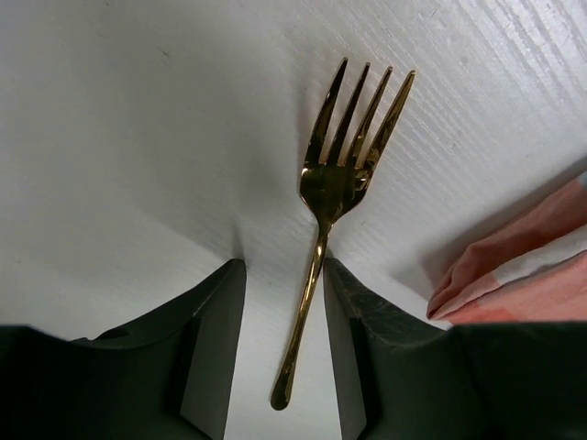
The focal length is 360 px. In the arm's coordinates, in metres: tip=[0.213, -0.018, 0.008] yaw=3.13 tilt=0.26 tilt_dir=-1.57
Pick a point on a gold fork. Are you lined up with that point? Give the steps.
Gold fork: pixel (335, 182)
Where the gripper would land: (282, 263)
Gap right in the image ≈ 0.020 m
Gap up in the image ≈ 0.040 m
Image right, in the arm's axes = (cos(yaw), sin(yaw)) = (cos(3.13), sin(3.13)) = (-1.000, 0.012)
Image up, in the arm's axes = (-sin(yaw), cos(yaw)) = (-0.012, -1.000)
Move = gap right · image right + gap up · image up = 0.020 · (-1.000, 0.012) + 0.040 · (-0.012, -1.000) = (-0.020, -0.040) m
Goal = tip + move = (0.213, -0.018) + (-0.020, -0.040) = (0.193, -0.058) m
Length of the move = √((-0.020)² + (-0.040)²) = 0.045 m
Lined up (within 0.02 m)? 0.045 ≥ 0.02, so no
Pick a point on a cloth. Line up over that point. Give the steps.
Cloth: pixel (525, 272)
Where the gripper would land: (282, 263)
Gap right in the image ≈ 0.084 m
Gap up in the image ≈ 0.016 m (as if seen from straight overhead; perspective puts the point's pixel below the landing spot)
Image right, in the arm's axes = (cos(yaw), sin(yaw)) = (cos(3.13), sin(3.13)) = (-1.000, 0.012)
Image up, in the arm's axes = (-sin(yaw), cos(yaw)) = (-0.012, -1.000)
Move = gap right · image right + gap up · image up = 0.084 · (-1.000, 0.012) + 0.016 · (-0.012, -1.000) = (-0.084, -0.015) m
Goal = tip + move = (0.213, -0.018) + (-0.084, -0.015) = (0.129, -0.033) m
Length of the move = √((-0.084)² + (-0.015)²) = 0.085 m
Already lined up (within 0.02 m)? 0.085 ≥ 0.02, so no
